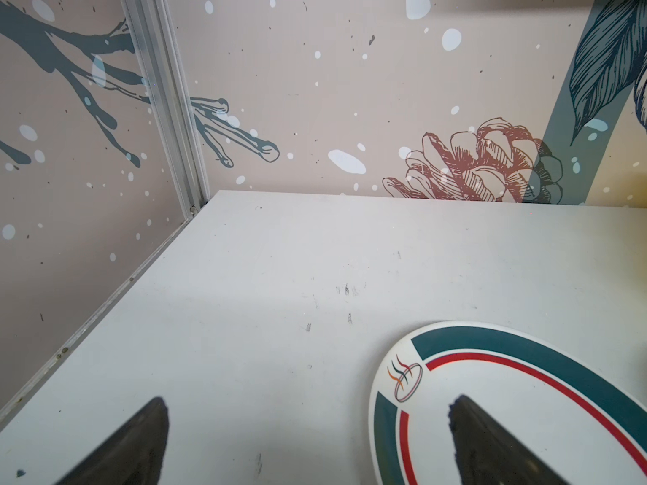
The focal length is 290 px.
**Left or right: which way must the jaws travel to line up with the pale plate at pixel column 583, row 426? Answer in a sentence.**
The pale plate at pixel column 583, row 426 is positioned to the gripper's right.

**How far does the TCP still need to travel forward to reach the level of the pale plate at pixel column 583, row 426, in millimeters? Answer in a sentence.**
In the gripper's forward direction, the gap from the tips to the pale plate at pixel column 583, row 426 measures 55 millimeters.

